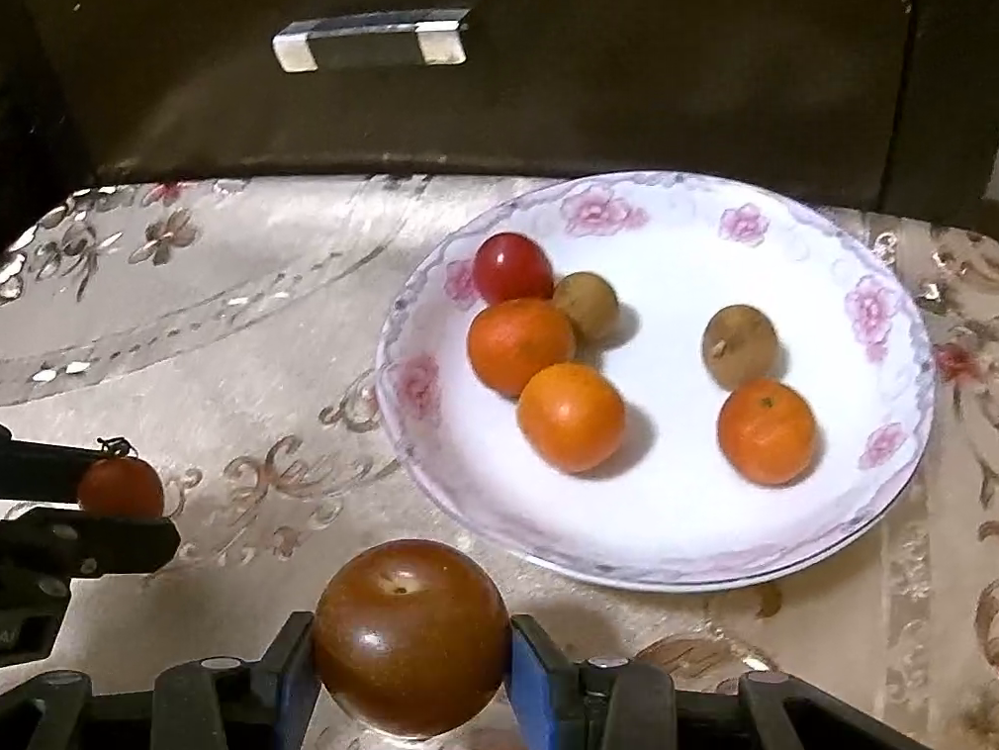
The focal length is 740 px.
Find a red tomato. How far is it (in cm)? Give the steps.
Position in the image: (512, 265)
Edges: (471, 272), (550, 262)
Size in the image = √((550 - 471)² + (272 - 262)²) = 80 px
Actual size ≈ 2.8 cm
Depth = focal length × actual size / size in the image = 740 × 2.8 / 80 = 25.9 cm
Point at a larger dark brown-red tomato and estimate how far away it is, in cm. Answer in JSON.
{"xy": [410, 635], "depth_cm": 11.9}
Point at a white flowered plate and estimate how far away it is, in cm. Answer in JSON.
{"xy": [673, 547], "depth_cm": 19.9}
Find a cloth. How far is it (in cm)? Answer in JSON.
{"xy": [218, 309], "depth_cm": 32.9}
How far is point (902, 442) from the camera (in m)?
0.18
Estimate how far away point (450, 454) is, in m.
0.23
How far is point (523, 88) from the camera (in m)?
0.29
